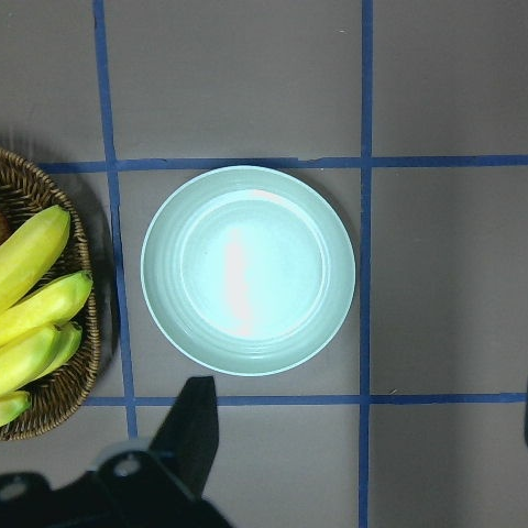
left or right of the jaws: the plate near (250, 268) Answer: Left.
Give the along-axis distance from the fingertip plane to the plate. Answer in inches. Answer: 13.1 inches.
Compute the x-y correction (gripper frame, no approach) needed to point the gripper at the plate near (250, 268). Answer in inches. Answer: Left 3.9 inches; down 1.5 inches.
